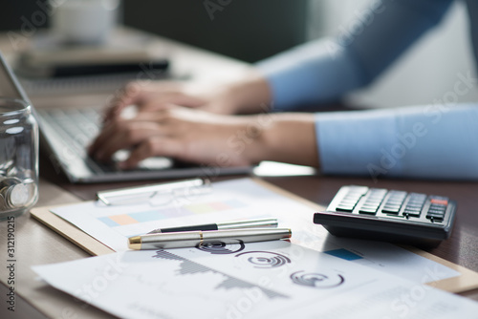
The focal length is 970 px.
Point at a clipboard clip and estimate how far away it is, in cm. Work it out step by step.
Location: (156, 193)
Endpoints: (97, 199), (211, 186)
Apparent size = sqrt((211 - 97)**2 + (199 - 186)**2) = 115 px
Real size ~ 10.7 cm
Distance from the camera = focal length * real size / apparent size = 970 * 10.7 / 115 = 90.3 cm
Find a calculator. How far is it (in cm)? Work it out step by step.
Location: (388, 215)
Endpoints: (315, 213), (454, 219)
Apparent size = sqrt((454 - 315)**2 + (219 - 213)**2) = 139 px
Real size ~ 11.4 cm
Distance from the camera = focal length * real size / apparent size = 970 * 11.4 / 139 = 79.6 cm
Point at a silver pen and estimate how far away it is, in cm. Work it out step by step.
Location: (206, 238)
Endpoints: (128, 244), (291, 232)
Apparent size = sqrt((291 - 128)**2 + (244 - 232)**2) = 163 px
Real size ~ 13.0 cm
Distance from the camera = focal length * real size / apparent size = 970 * 13.0 / 163 = 77.4 cm
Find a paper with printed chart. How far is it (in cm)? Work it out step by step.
Location: (247, 207)
Endpoints: (52, 210), (459, 273)
Apparent size = sqrt((459 - 52)**2 + (273 - 210)**2) = 412 px
Real size ~ 35.5 cm
Distance from the camera = focal length * real size / apparent size = 970 * 35.5 / 412 = 83.6 cm
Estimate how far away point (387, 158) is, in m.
0.99
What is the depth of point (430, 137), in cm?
99.2
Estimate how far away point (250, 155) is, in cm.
100.3
